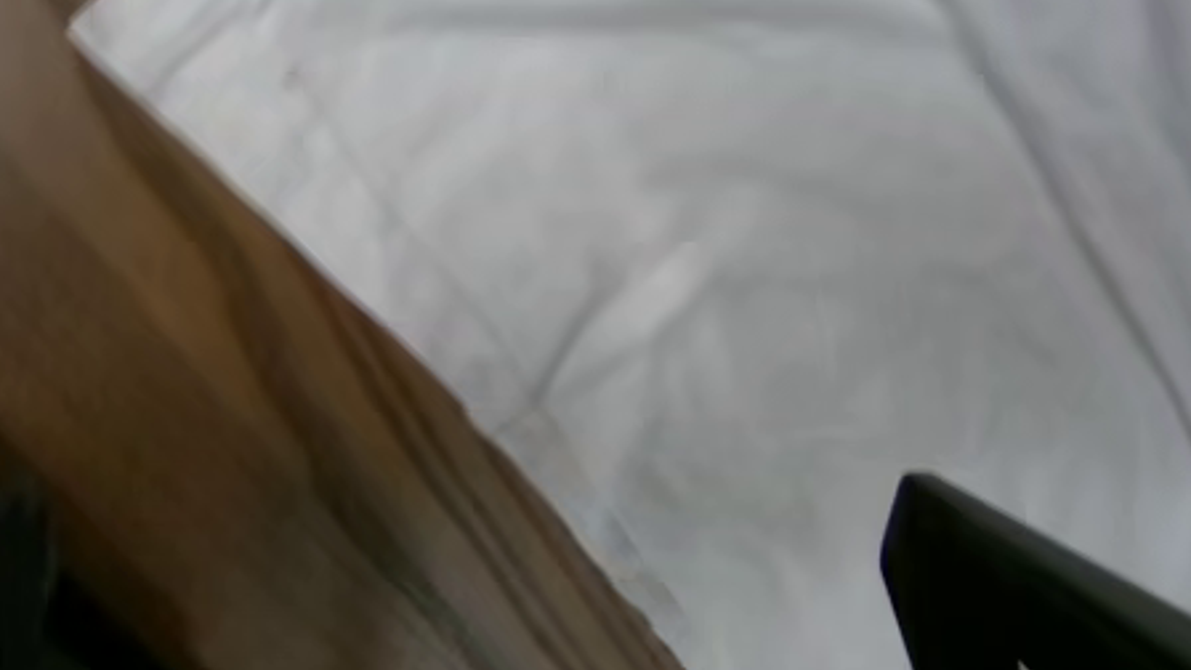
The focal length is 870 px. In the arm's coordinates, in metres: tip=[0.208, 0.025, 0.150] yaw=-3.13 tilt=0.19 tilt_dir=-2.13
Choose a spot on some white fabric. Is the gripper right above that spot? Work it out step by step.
White fabric: at (788, 142)
Going straight down, the gripper lands at: (414, 159)
Gap right in the image ≈ 0.113 m
Gap up in the image ≈ 0.006 m
Image right, in the arm's axes = (cos(yaw), sin(yaw)) = (cos(-3.13), sin(-3.13)) = (-1.000, -0.012)
Image up, in the arm's axes = (-sin(yaw), cos(yaw)) = (0.012, -1.000)
Move = gap right · image right + gap up · image up = 0.113 · (-1.000, -0.012) + 0.006 · (0.012, -1.000) = (-0.113, -0.007) m
New position = tip + move = (0.208, 0.025) + (-0.113, -0.007) = (0.095, 0.018) m
Length of the move = √((-0.113)² + (-0.007)²) = 0.113 m
Lined up (within 0.02 m)? 0.113 ≥ 0.02, so no
